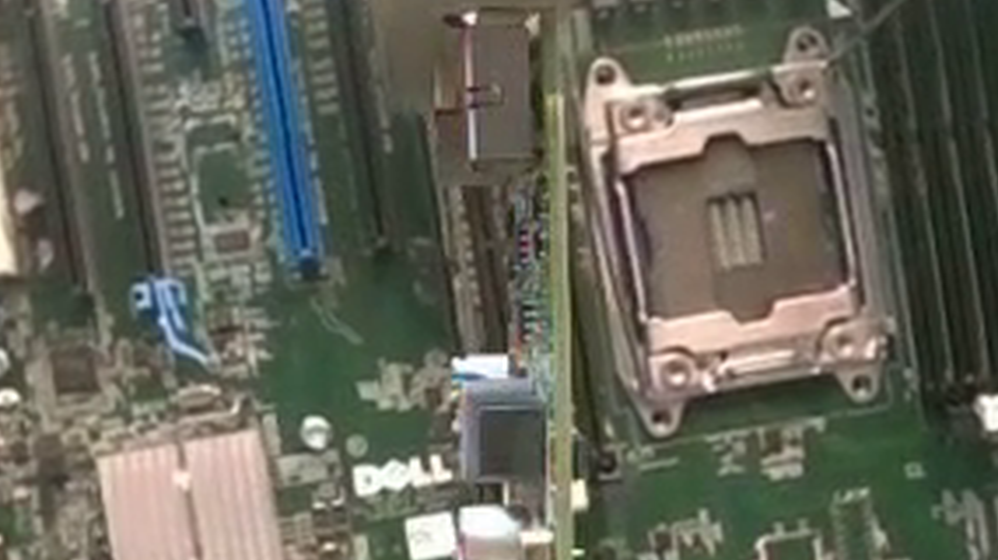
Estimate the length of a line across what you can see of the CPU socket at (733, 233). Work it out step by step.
Real size ≈ 8.5 cm
Opposite edges: (706, 77), (761, 387)
Size in pixels = √((761 - 706)² + (387 - 77)²) = 315 px
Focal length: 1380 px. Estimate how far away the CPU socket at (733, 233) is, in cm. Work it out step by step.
Depth = focal length × real size / size in pixels = 1380 × 8.5 / 315 = 37.2 cm
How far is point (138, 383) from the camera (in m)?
0.372
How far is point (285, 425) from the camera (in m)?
0.374
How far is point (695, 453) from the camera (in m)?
0.377
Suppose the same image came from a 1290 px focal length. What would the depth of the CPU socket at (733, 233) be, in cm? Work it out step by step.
Depth = focal length × real size / size in pixels = 1290 × 8.5 / 315 = 34.8 cm
